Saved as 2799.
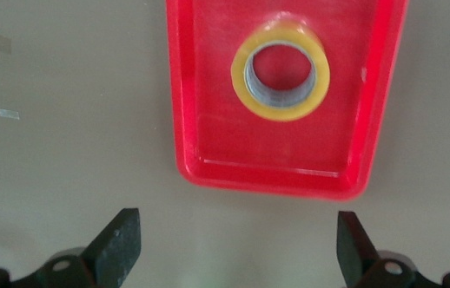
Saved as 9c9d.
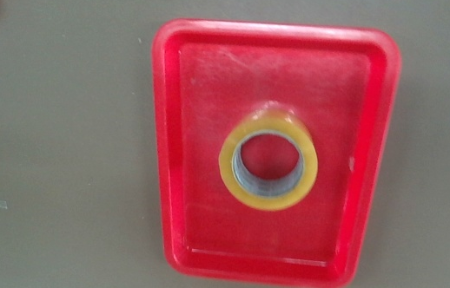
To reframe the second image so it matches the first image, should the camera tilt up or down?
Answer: down
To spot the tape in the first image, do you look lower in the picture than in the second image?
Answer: no
